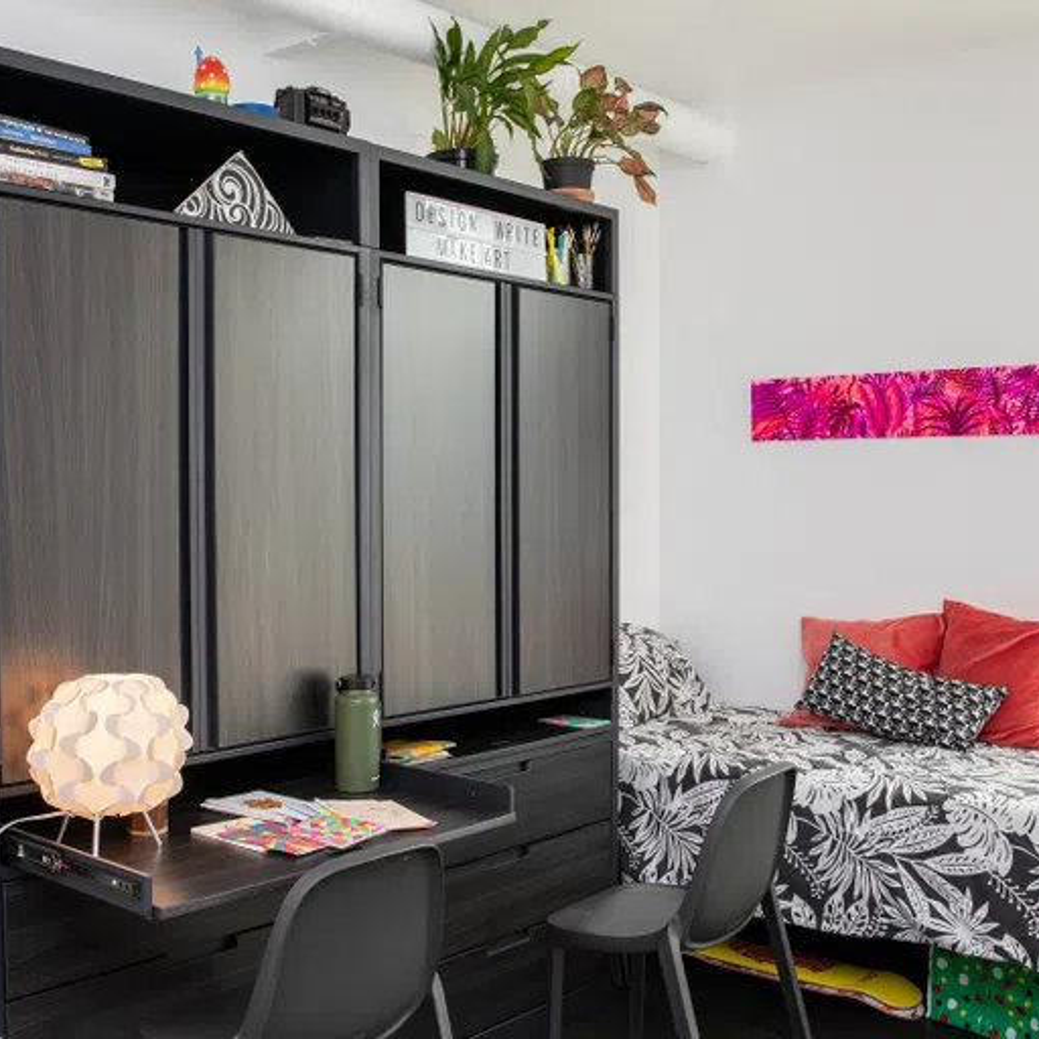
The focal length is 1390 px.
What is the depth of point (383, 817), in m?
2.684
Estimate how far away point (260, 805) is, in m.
2.727
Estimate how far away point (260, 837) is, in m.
2.494
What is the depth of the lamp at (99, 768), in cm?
234.0
